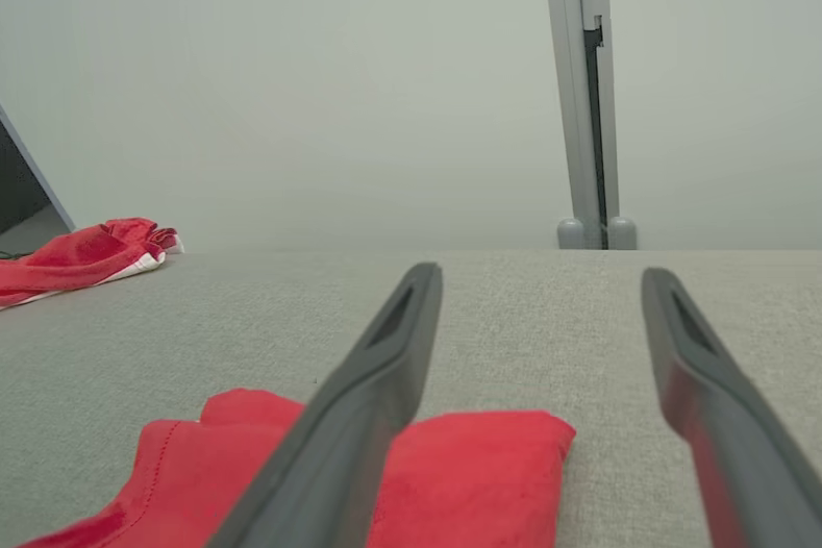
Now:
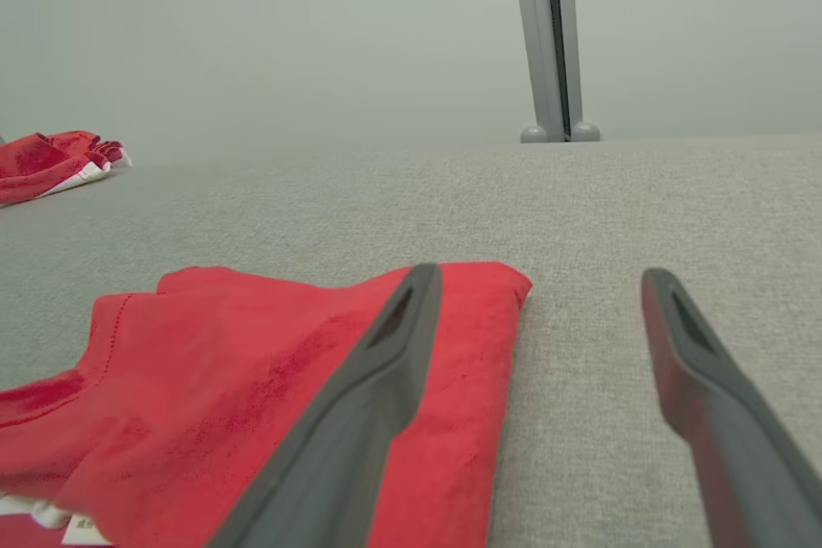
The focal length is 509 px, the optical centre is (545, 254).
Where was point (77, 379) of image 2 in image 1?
[119, 514]
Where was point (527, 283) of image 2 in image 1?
[570, 429]
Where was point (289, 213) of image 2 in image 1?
[333, 323]
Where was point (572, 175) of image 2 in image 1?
[613, 295]
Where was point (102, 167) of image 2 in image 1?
[157, 257]
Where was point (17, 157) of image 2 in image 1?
[78, 247]
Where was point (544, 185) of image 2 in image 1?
[585, 306]
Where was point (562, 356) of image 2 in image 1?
[607, 519]
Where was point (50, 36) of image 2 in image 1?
[121, 122]
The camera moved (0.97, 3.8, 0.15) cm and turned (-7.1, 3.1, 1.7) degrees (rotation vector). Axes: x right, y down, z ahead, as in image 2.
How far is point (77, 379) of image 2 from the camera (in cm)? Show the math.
Same point in image 1: (119, 514)
Lens distortion: too large to triangulate
Depth by eye ≈ 21.8 cm
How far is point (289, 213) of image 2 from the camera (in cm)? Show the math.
Same point in image 1: (333, 323)
Lens distortion: small
With the camera's turn undone = (333, 323) rotated by (7.1, -3.1, -1.7) degrees = (303, 267)
Parallax in y = 267 - 213 = 54 px
Pixels from centre = 267 - 254 = 13 px
Depth = (focal length × move down - pixels from centre × move ahead) / parallax = (509 × 3.8 - 13 × 0.15) / 54 = (1934.2 - 1.95) / 54 = 1932.25 / 54 = 35.8 cm
